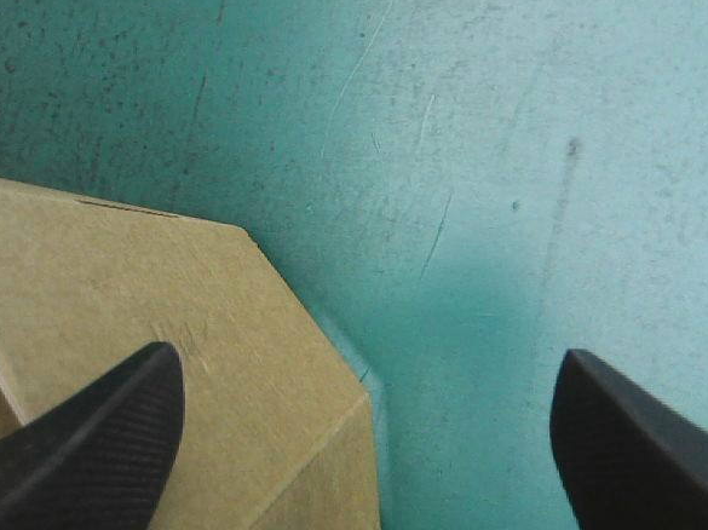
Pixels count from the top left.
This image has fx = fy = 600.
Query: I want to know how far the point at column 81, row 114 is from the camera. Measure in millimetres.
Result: 329 millimetres
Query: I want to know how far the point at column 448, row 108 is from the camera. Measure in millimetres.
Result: 292 millimetres
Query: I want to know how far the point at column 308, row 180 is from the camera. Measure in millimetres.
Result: 306 millimetres
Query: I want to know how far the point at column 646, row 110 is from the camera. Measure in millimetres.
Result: 276 millimetres
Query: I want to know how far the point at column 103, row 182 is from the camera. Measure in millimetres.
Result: 327 millimetres
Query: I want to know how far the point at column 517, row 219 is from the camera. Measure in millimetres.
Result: 287 millimetres
